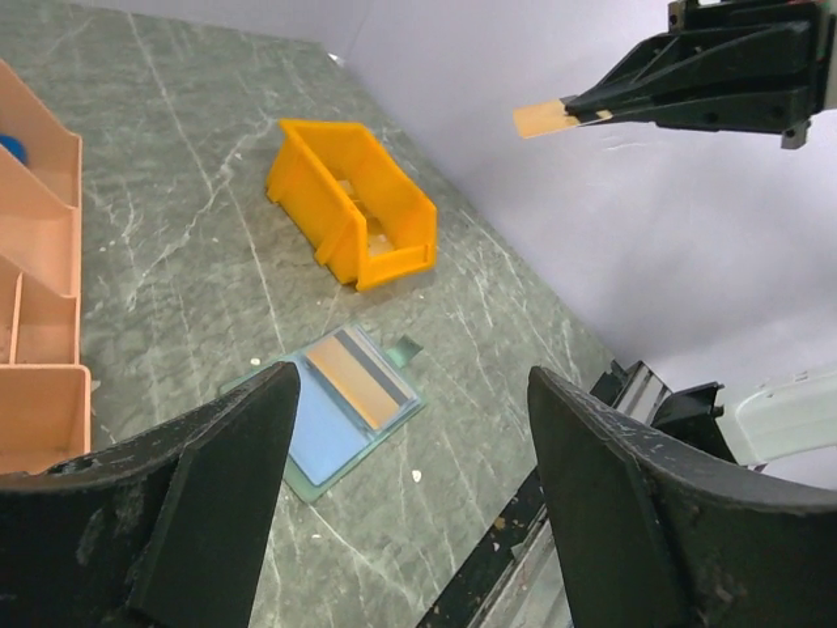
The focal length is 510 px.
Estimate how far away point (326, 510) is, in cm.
36.0
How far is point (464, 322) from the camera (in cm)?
59.0
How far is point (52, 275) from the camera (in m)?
0.332
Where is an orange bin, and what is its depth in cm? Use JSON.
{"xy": [364, 183], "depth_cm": 59.2}
